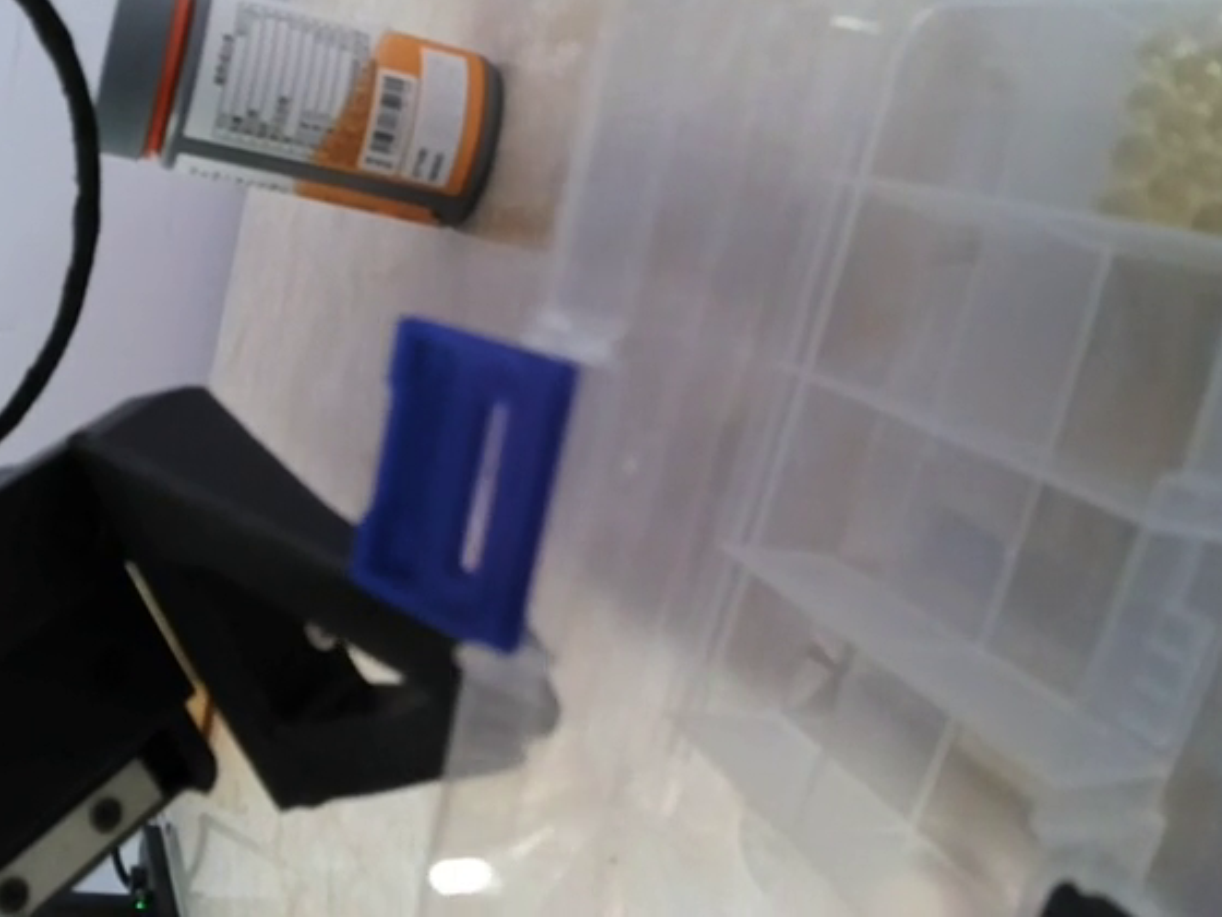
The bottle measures 47 mm across.
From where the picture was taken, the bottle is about 282 mm away.
